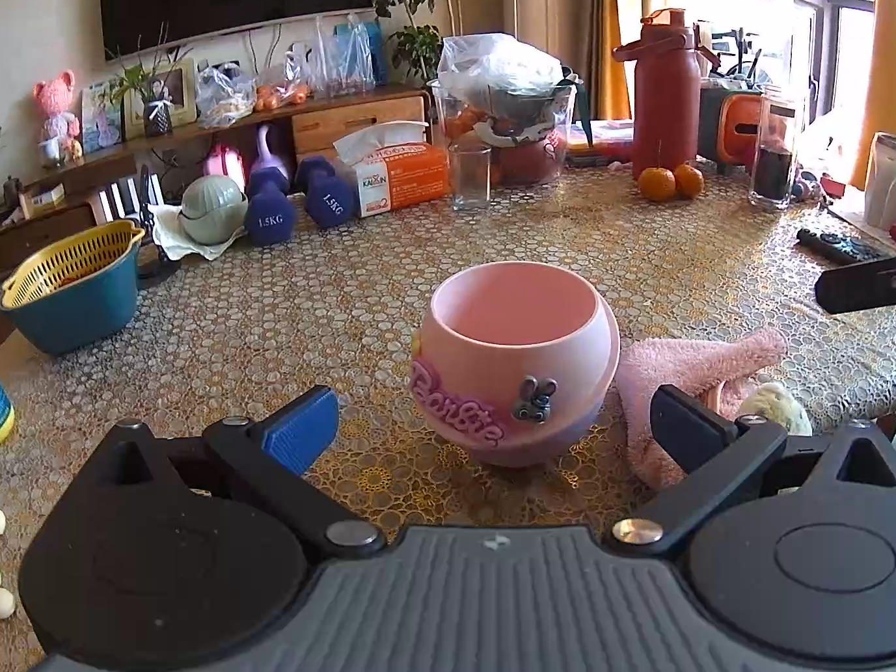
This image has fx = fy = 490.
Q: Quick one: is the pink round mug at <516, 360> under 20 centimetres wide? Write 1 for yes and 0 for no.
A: 1
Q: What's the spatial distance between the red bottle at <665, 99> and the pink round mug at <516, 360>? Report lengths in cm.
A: 57
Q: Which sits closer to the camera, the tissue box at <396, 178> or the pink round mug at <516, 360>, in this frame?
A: pink round mug
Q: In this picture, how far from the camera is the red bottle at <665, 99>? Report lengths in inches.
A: 25
